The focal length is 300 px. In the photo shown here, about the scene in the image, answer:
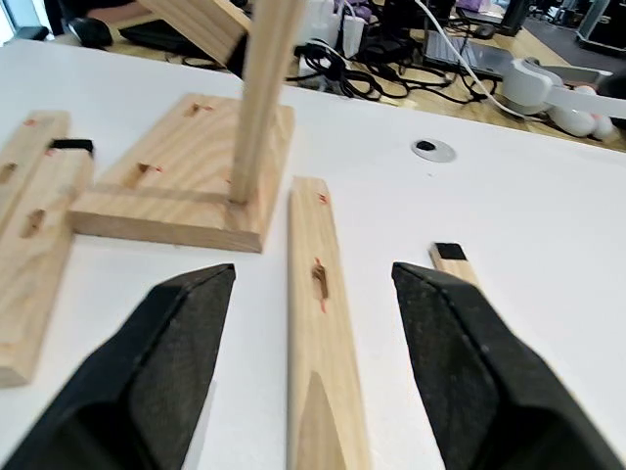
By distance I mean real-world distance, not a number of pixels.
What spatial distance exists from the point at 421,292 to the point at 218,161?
242 millimetres

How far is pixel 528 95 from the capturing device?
471 mm

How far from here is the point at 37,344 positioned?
16.0 cm

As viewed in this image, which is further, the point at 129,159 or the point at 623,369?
the point at 129,159

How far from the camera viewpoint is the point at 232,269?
10.1 cm

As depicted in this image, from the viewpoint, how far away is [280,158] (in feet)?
0.94

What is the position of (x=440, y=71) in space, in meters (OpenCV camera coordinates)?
(0.286, -0.402, 0.665)

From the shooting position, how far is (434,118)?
0.45 meters

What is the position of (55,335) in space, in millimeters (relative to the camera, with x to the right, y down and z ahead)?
(-148, 48, 171)

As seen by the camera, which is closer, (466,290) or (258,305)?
(466,290)

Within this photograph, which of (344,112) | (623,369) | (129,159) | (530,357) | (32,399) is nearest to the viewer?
(530,357)

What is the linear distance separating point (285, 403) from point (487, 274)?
0.19 m

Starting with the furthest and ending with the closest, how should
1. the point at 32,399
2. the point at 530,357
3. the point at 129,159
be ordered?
1. the point at 129,159
2. the point at 32,399
3. the point at 530,357

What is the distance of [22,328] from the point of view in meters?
0.15

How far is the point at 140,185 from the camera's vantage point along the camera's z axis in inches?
9.24

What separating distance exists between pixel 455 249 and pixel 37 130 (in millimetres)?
399

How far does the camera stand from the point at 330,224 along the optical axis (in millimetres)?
230

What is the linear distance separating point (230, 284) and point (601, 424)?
231 mm

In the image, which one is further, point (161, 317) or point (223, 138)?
point (223, 138)

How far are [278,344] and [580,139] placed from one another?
1.922 ft

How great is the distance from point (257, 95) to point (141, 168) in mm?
152

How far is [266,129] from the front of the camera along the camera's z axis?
180mm

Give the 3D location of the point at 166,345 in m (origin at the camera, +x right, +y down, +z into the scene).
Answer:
(-0.030, 0.019, 0.061)
